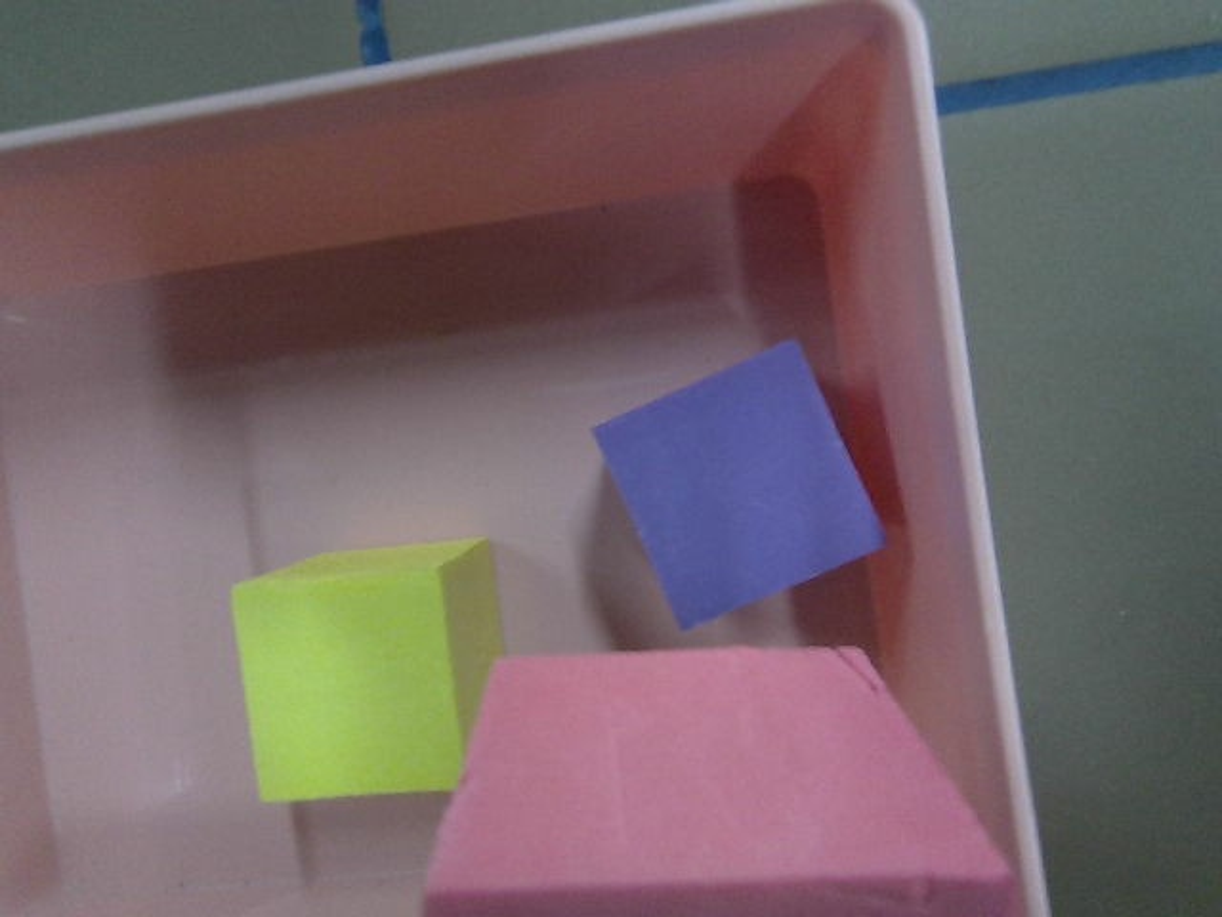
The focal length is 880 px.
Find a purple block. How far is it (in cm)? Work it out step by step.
Position in the image: (745, 495)
Endpoints: (637, 532), (841, 440)
Apparent span = sqrt((841 - 637)^2 + (532 - 440)^2) = 224 px
True span ≈ 6.0 cm
Distance = focal length * true span / apparent span = 880 * 6.0 / 224 = 23.6 cm
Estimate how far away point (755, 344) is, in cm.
29.6
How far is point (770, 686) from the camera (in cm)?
14.7
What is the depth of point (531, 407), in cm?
30.4
